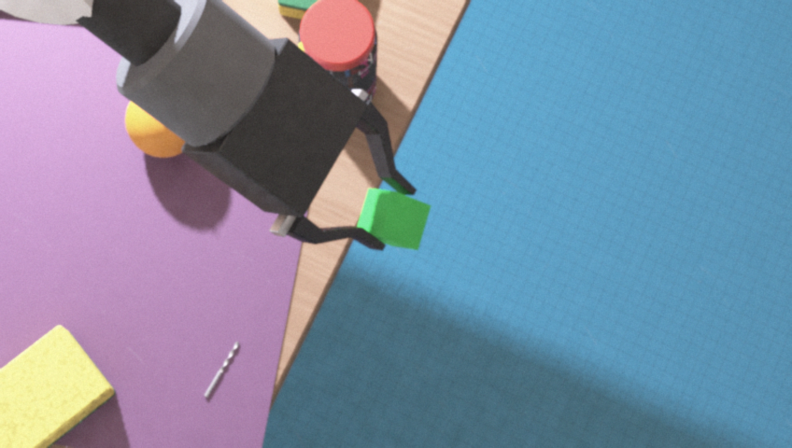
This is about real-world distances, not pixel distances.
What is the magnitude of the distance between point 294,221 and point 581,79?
1.322 metres

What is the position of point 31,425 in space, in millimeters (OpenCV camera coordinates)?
(-294, 162, 1006)

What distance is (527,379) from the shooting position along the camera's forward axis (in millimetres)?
1845

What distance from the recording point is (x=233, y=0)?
1.136 metres

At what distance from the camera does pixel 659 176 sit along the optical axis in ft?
6.321

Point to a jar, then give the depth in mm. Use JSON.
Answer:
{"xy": [343, 42], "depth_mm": 992}

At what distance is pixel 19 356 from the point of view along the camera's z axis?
1021 millimetres

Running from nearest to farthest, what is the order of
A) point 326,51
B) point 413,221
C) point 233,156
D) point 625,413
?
point 233,156 < point 413,221 < point 326,51 < point 625,413

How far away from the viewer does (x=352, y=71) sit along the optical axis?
100.5 cm

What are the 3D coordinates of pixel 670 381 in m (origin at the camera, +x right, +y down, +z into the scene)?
(0.406, 0.233, 1.850)

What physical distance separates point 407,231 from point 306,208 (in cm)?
7.7

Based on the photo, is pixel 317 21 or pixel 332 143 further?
pixel 317 21

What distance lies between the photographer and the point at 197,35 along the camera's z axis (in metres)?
0.632

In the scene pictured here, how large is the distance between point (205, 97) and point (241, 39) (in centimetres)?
3.6

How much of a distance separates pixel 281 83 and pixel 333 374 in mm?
1202

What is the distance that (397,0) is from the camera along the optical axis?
1140 mm

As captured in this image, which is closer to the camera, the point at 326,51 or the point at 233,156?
the point at 233,156

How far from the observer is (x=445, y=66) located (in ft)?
6.435
